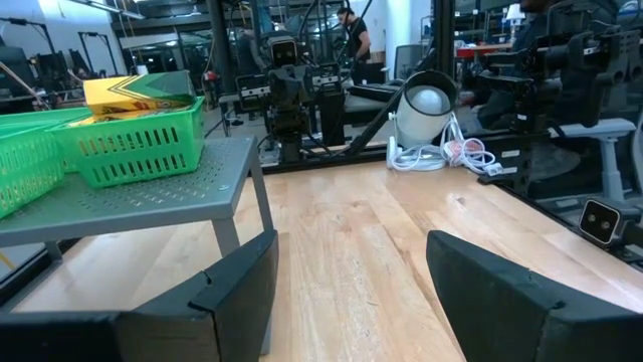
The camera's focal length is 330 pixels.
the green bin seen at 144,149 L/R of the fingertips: left
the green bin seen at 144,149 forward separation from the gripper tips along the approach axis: 17.7cm
